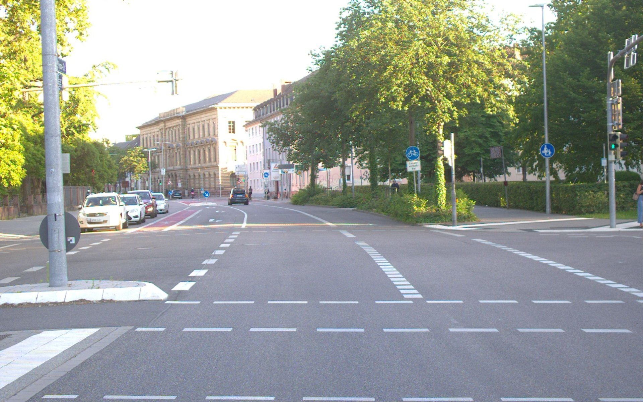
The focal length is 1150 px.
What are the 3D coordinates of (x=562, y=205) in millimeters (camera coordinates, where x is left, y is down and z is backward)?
(-10174, 339, -48114)

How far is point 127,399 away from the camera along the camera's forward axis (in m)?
8.27

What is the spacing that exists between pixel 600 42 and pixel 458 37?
5781mm

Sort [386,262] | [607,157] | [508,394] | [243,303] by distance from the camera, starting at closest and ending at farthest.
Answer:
[508,394] → [243,303] → [386,262] → [607,157]

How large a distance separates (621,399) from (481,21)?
35165mm

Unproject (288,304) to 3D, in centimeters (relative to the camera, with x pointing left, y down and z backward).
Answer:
(41, 140, -1507)

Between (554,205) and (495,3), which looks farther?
(554,205)

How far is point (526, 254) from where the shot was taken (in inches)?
977

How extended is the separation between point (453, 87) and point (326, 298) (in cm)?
2906

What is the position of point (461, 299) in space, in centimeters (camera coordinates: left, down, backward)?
(-194, 139, -1562)

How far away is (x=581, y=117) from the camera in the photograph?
50643 millimetres

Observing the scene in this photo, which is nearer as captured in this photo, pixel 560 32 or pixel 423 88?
pixel 423 88

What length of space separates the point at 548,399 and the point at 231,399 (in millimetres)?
2297

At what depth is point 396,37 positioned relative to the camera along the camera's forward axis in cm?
4221

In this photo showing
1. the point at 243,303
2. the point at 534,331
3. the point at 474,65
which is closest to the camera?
the point at 534,331

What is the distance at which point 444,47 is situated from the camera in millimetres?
42027

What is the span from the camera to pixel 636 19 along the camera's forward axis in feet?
155

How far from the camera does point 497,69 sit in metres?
43.7

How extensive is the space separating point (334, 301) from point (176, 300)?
2162 millimetres

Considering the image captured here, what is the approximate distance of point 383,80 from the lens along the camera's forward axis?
48944 millimetres

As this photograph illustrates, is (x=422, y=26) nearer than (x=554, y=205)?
Yes

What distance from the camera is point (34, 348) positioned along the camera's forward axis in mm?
10827

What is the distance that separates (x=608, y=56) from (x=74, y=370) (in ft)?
133
